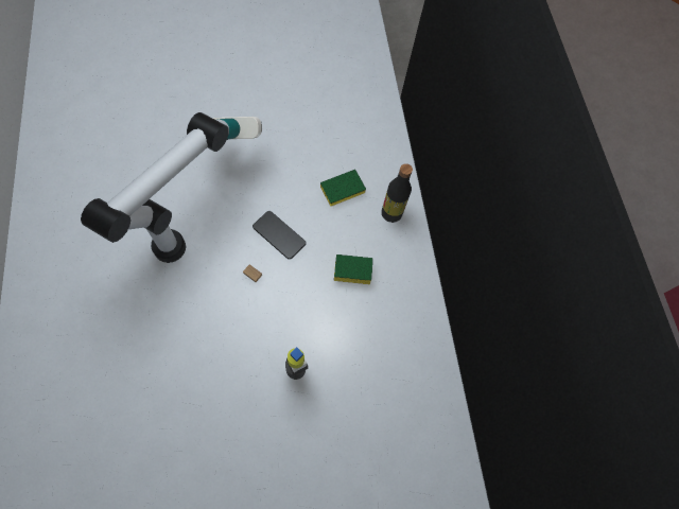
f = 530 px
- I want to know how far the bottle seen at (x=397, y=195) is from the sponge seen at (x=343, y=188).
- Straight line: 0.20 metres.
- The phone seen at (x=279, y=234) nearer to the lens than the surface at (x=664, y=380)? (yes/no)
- No
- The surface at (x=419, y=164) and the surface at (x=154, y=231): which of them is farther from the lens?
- The surface at (x=419, y=164) is the farther one.
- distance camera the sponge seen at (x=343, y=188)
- Estimated at 1.50 metres.
